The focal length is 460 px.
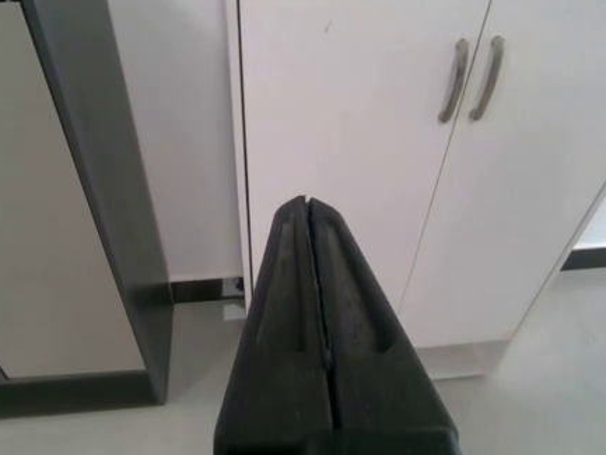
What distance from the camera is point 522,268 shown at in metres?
0.706

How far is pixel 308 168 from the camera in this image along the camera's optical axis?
1.683ft

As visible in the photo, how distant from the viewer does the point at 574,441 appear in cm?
86.2

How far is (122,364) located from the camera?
72.4 centimetres

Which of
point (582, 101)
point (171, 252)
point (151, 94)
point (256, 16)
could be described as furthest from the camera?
point (171, 252)

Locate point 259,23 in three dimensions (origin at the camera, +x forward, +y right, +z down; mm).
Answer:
(395, -38, -174)

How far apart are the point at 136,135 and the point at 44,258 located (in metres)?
0.277

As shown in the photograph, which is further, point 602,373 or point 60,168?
point 602,373

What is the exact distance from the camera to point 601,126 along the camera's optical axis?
1.781 ft

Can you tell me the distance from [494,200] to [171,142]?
0.498 meters

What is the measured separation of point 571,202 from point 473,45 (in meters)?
0.289

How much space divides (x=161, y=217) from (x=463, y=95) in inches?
23.15

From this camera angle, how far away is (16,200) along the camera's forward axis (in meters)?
0.482

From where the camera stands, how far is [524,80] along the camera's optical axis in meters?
0.486

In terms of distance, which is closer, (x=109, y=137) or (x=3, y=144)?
(x=3, y=144)

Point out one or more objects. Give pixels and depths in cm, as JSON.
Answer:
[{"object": "white cabinet", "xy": [342, 157], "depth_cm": 51.1}, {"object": "dark cabinet", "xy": [115, 185], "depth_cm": 58.5}]

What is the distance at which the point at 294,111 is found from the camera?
45.9 cm

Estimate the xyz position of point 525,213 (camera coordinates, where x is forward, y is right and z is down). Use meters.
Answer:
(0.625, 0.287, -0.018)
